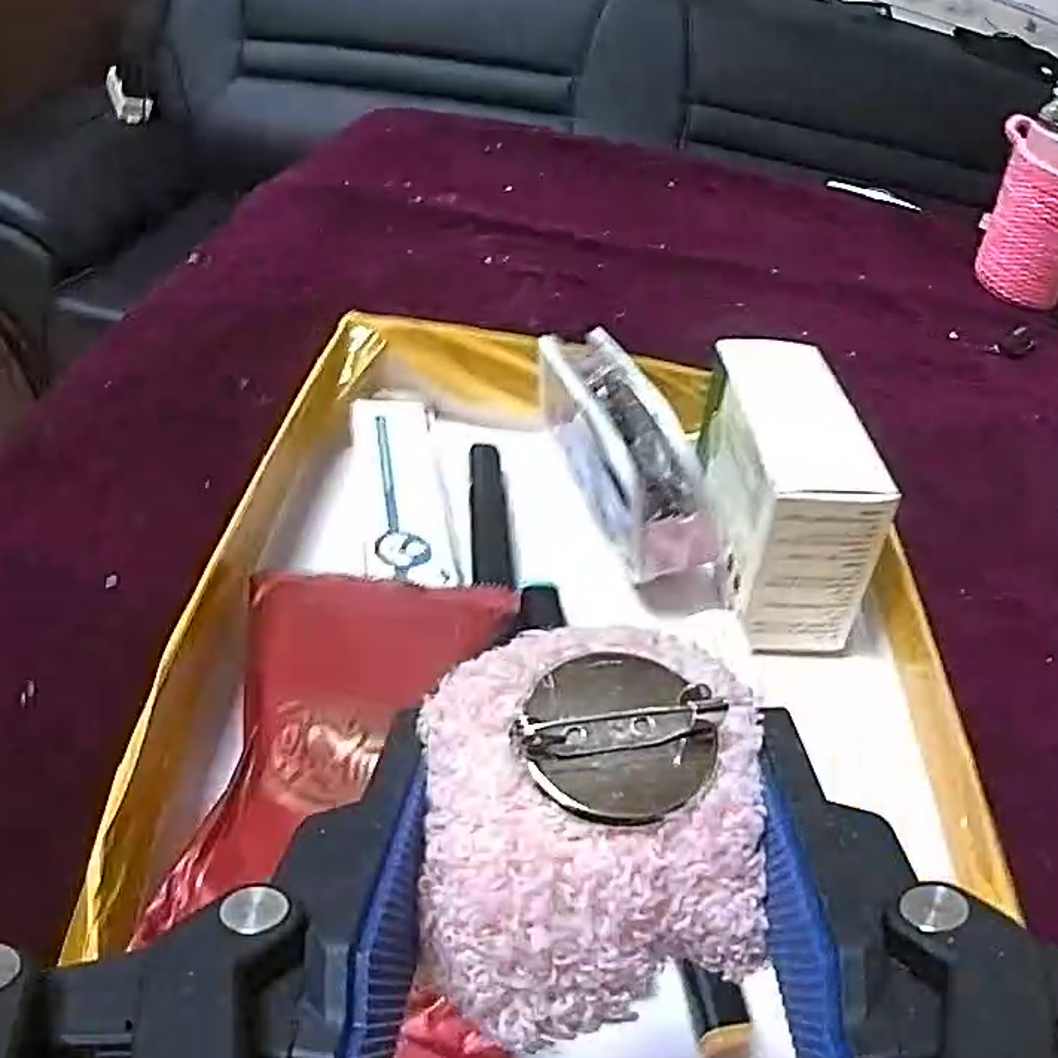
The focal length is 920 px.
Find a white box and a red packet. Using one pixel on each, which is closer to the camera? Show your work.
White box: pixel (801, 491), depth ≈ 27.9 cm
Red packet: pixel (345, 652), depth ≈ 23.5 cm
Depths: 23.5 < 27.9
Answer: red packet
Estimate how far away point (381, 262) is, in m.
0.513
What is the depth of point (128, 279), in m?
1.164
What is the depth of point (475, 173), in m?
0.664
